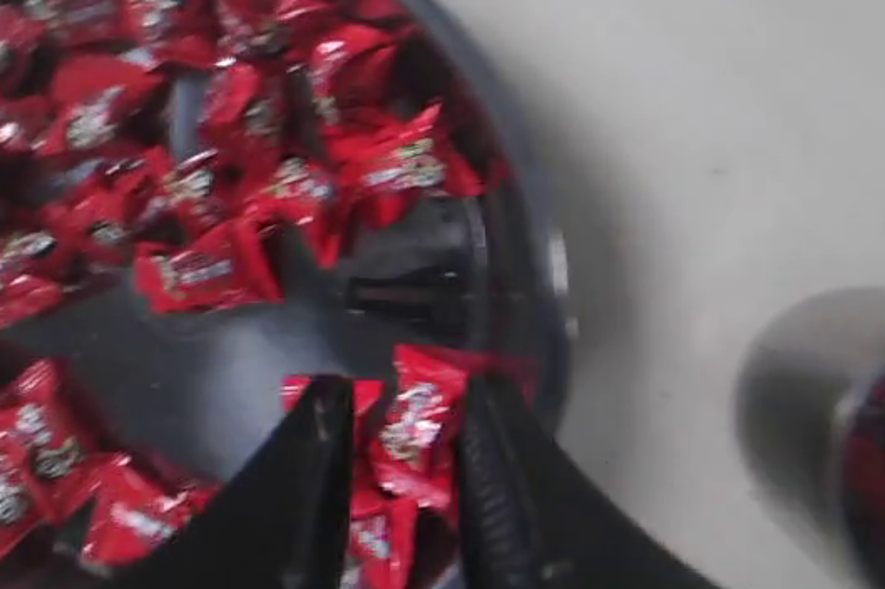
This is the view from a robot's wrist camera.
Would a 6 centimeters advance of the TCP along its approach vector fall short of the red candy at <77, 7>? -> yes
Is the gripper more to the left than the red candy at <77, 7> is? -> no
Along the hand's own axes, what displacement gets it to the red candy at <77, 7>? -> left by 9.6 centimeters, then up by 4.4 centimeters, then forward by 14.7 centimeters
